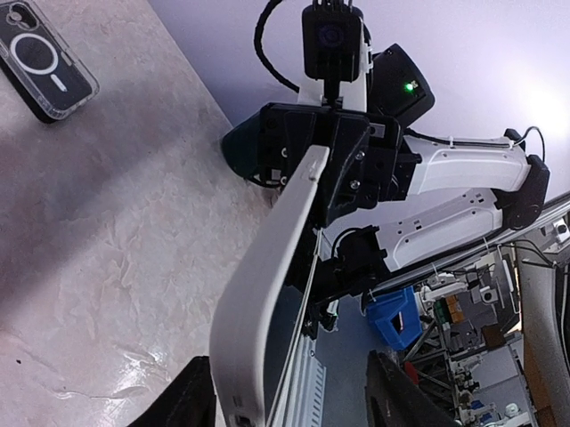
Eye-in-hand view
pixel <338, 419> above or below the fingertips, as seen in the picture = below
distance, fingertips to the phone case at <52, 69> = 311 mm
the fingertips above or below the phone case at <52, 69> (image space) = below
